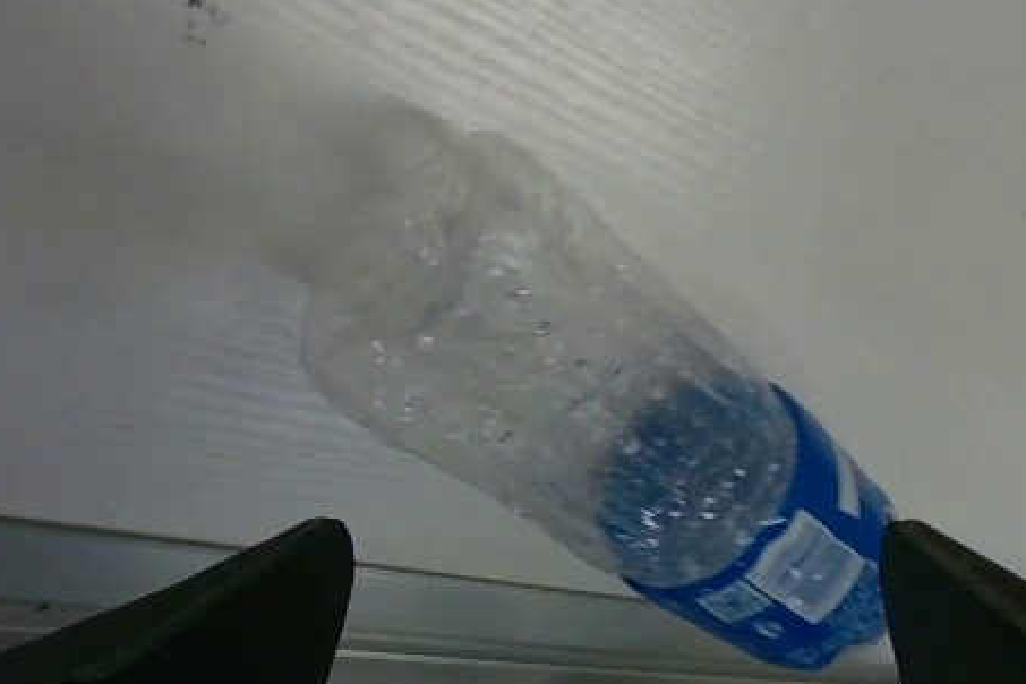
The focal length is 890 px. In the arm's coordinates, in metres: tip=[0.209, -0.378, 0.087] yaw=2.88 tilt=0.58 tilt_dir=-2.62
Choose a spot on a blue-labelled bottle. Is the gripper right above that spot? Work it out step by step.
Blue-labelled bottle: at (488, 327)
Spot straight below the gripper: (479, 359)
Offset right in the image ≈ 0.003 m
Offset up in the image ≈ 0.007 m
Image right, in the arm's axes = (cos(yaw), sin(yaw)) = (cos(2.88), sin(2.88)) = (-0.966, 0.259)
Image up, in the arm's axes = (-sin(yaw), cos(yaw)) = (-0.259, -0.966)
Move = offset right * image right + offset up * image up = 0.003 * (-0.966, 0.259) + 0.007 * (-0.259, -0.966) = (-0.005, -0.006) m
Goal = tip + move = (0.209, -0.378) + (-0.005, -0.006) = (0.204, -0.384) m
Distance to move = sqrt((-0.005)^2 + (-0.006)^2) = 0.008 m
Lined up (within 0.02 m)? 0.008 < 0.02, so yes
